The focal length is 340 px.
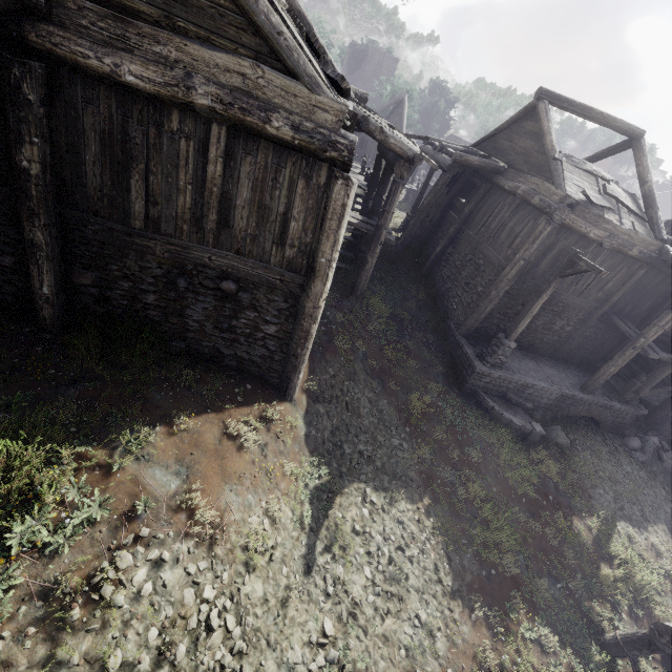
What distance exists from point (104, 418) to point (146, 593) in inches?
110

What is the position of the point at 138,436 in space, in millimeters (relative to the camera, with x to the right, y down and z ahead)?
(-3302, 1673, 5605)

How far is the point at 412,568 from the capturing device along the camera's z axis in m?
7.90

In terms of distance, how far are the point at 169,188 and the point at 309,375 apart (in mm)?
5325

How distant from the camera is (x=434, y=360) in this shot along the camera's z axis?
1342 cm

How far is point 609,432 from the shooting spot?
48.4 feet

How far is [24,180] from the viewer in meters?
5.21

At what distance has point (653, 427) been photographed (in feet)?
51.1

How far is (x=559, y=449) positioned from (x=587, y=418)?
361 cm

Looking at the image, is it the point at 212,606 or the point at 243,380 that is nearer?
the point at 212,606

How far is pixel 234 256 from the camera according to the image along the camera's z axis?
20.5ft

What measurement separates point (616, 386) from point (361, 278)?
488 inches

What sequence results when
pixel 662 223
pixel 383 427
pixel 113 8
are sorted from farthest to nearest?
pixel 662 223, pixel 383 427, pixel 113 8

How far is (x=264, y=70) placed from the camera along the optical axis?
485 cm

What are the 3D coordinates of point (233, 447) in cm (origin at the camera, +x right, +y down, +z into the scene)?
(-196, 214, 644)

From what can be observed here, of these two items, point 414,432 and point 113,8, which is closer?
point 113,8

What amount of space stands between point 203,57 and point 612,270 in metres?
15.3

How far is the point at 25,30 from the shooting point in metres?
4.51

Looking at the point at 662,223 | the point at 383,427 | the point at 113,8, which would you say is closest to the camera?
the point at 113,8

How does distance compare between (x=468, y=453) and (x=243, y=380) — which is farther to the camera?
(x=468, y=453)

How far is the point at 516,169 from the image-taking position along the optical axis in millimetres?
14219

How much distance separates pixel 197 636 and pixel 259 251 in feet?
19.2

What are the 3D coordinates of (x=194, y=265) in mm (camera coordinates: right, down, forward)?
(-2671, -1341, 6355)
